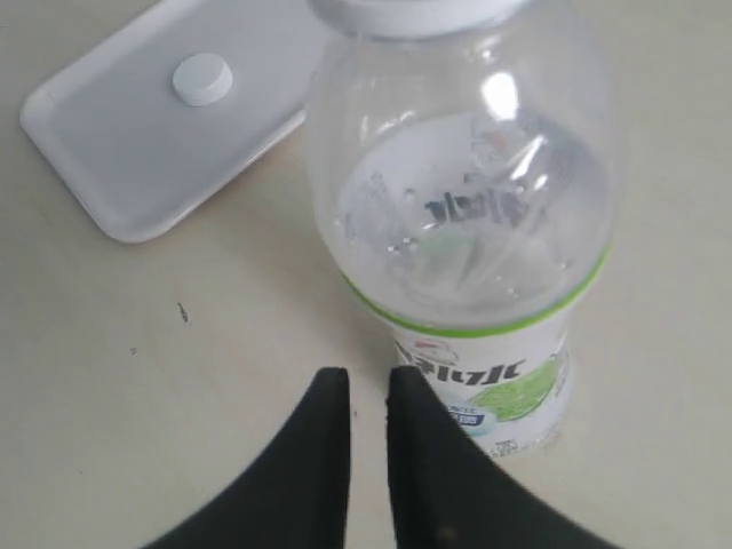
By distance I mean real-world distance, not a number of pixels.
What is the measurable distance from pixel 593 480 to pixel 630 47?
26.7cm

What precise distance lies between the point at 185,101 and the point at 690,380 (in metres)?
0.367

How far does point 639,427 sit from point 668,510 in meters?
0.034

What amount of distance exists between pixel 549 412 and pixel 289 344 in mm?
141

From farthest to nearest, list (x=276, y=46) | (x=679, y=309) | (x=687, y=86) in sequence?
(x=276, y=46), (x=687, y=86), (x=679, y=309)

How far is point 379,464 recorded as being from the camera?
0.876 feet

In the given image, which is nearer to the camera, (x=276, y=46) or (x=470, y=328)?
(x=470, y=328)

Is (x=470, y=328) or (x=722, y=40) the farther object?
(x=722, y=40)

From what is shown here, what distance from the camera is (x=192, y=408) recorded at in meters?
0.301

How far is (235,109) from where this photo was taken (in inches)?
16.21

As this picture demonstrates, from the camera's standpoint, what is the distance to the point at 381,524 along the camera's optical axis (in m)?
0.254

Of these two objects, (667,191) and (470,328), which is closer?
(470,328)

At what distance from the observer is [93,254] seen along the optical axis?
1.213 feet

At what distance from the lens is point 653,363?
264 millimetres

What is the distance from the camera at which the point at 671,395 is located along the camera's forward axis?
0.837ft

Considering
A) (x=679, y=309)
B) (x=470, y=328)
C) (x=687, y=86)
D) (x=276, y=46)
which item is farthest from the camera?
(x=276, y=46)

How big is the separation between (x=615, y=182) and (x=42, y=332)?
1.144 ft

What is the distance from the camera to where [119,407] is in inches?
12.23

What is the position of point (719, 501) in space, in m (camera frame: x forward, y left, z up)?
(0.231, -0.145, -0.103)

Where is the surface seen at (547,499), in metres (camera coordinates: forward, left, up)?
(0.245, -0.079, -0.108)

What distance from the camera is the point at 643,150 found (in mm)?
323

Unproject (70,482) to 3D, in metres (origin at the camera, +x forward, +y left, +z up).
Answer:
(0.295, 0.152, -0.121)

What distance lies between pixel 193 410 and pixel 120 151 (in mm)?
212
